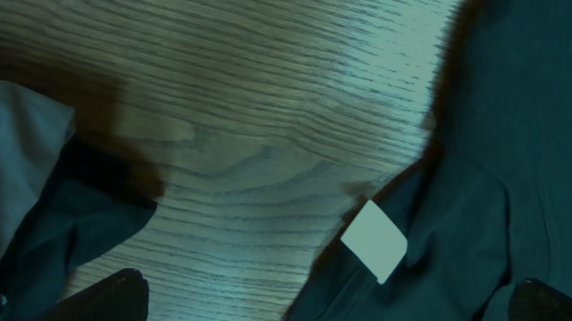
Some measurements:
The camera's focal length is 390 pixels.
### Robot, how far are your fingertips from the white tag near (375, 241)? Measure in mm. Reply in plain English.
The white tag near (375, 241) sits 120 mm from the gripper's fingertips.

